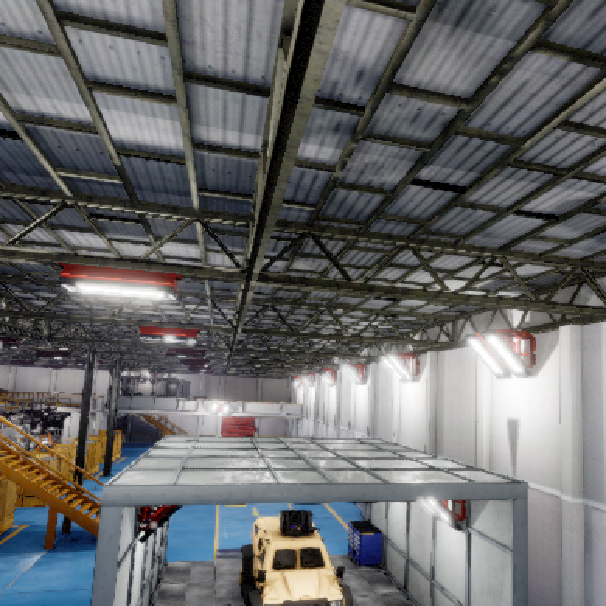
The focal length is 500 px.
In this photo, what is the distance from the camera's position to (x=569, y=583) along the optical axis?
9.92 meters

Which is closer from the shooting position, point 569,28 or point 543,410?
point 569,28

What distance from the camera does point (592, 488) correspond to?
32.3 feet

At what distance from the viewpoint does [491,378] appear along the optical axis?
14444 millimetres

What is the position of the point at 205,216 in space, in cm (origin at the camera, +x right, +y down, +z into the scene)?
(-157, -142, 874)

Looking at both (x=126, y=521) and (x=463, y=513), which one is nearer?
(x=126, y=521)

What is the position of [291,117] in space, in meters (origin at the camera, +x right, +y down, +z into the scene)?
(-0.05, -1.24, 3.47)

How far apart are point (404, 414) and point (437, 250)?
1352 centimetres

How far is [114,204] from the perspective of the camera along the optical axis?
855 cm

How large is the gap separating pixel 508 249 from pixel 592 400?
3.98 m

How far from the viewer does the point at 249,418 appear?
6006 centimetres

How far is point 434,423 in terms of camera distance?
18.1 m

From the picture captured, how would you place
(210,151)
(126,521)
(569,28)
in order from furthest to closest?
(126,521) → (210,151) → (569,28)

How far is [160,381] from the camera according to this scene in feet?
195

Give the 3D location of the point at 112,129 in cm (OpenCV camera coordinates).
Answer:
(-220, -203, 636)

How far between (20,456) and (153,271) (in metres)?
15.7

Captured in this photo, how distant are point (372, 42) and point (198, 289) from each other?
12.0 metres

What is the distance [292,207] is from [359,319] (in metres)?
11.6

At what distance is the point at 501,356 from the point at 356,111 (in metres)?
9.70

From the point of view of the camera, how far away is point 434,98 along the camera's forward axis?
4.92 metres

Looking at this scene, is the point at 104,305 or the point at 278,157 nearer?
the point at 278,157

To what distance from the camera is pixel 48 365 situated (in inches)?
1995

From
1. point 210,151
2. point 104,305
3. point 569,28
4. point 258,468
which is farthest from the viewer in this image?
point 104,305
